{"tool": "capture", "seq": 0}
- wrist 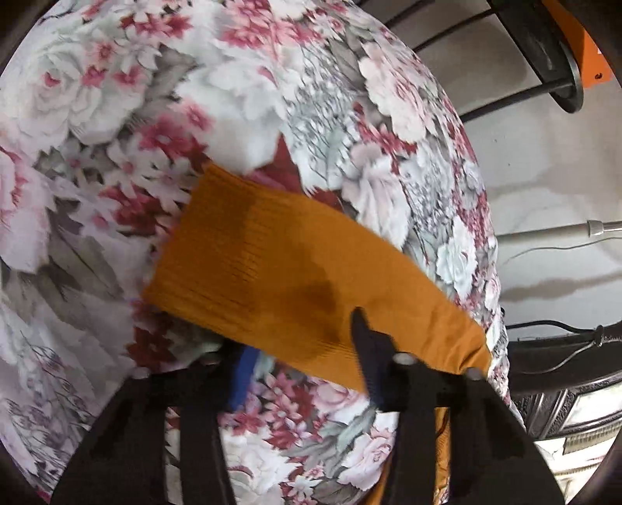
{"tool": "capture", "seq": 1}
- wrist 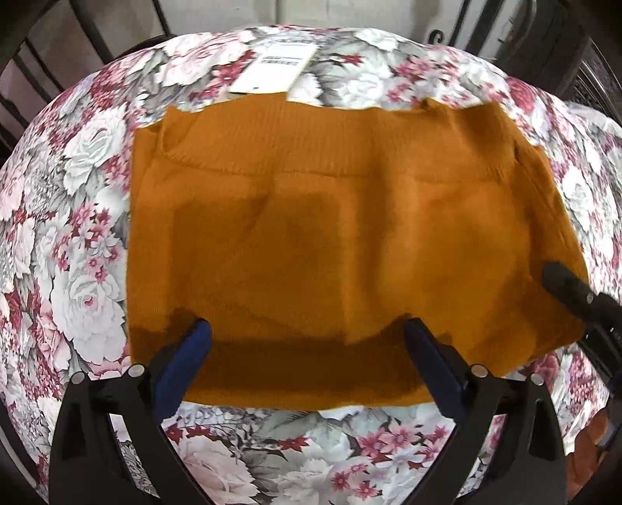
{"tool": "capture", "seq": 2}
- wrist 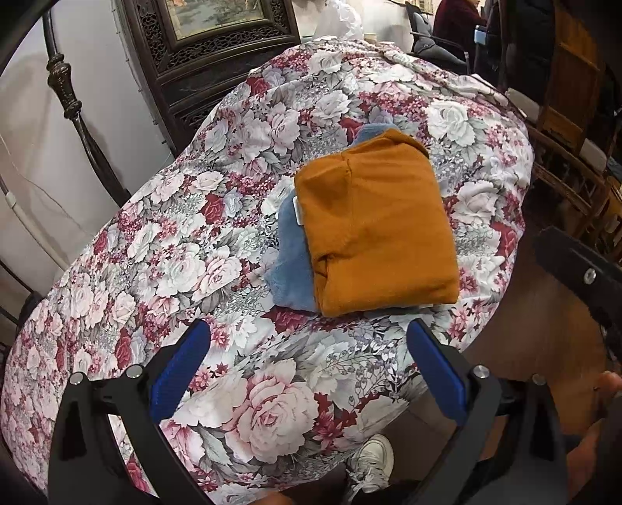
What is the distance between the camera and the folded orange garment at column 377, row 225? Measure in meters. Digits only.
0.304
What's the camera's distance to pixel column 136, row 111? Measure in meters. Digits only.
0.749
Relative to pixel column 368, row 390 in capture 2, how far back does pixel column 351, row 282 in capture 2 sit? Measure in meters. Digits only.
0.048
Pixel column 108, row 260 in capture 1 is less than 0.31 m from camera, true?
yes
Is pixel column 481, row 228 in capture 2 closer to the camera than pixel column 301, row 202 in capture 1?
no
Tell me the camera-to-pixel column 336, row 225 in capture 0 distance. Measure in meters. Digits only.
0.112
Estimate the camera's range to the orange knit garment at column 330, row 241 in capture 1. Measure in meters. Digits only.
0.146
